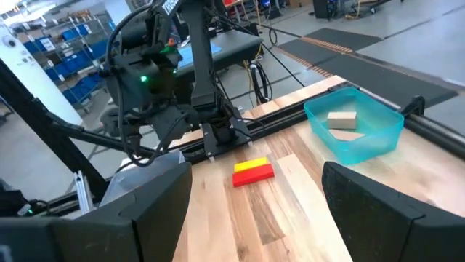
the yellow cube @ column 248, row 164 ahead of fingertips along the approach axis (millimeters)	386
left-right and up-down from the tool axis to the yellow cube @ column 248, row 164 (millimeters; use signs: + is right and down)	18, 204
